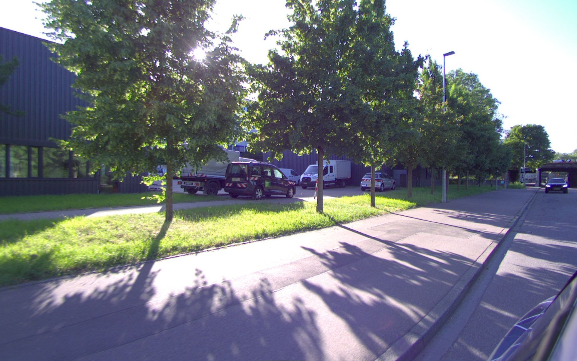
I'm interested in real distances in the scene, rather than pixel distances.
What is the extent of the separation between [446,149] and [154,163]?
14.2m

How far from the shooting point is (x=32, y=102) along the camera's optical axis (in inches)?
583

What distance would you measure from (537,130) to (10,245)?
2966 inches

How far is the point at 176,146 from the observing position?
6.92 meters

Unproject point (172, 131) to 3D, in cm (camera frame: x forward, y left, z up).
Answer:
(636, 239, 92)

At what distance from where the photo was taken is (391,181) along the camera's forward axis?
79.6 ft

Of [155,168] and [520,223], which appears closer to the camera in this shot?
[155,168]

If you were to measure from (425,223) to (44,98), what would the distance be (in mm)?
18416

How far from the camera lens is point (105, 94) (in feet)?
22.5

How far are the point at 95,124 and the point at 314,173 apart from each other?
20.5 m

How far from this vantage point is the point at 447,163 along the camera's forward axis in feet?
54.1

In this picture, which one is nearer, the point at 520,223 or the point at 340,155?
the point at 340,155

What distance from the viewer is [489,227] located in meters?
8.83

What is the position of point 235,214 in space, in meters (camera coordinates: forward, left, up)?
(9.52, 1.58, -1.14)

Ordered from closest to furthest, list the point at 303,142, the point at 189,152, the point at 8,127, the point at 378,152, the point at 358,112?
the point at 189,152 → the point at 358,112 → the point at 303,142 → the point at 378,152 → the point at 8,127

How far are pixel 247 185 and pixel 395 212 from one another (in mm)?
6516

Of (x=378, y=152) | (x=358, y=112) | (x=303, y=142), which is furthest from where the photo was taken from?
(x=378, y=152)

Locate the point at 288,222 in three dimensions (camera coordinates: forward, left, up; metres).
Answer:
(8.09, -0.10, -1.19)

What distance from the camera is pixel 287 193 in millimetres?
16379

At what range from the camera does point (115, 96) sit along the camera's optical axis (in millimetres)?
6575

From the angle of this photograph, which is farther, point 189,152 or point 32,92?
point 32,92

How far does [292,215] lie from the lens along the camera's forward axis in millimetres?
9262

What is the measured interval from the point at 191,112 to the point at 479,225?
344 inches
